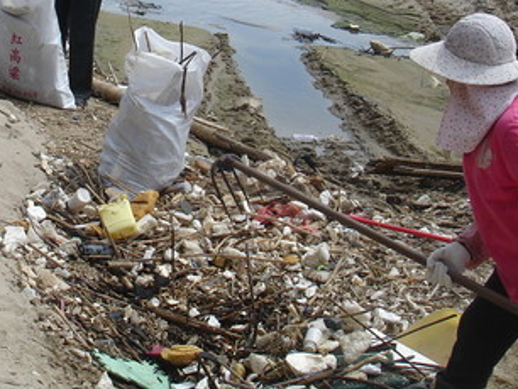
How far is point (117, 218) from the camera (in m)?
4.176
